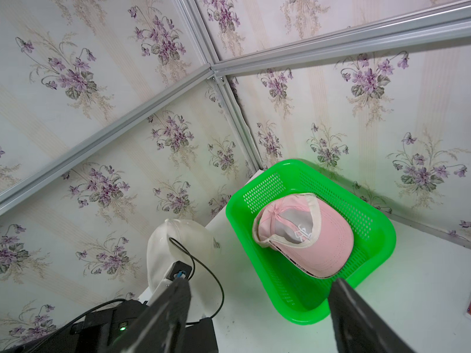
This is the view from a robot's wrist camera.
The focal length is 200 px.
From the image, the width of the pink cap is estimated at 17.1 cm.
The longest measurement of the pink cap is around 24.5 cm.
Of the pink cap and the green basket, the one with the larger depth is the green basket.
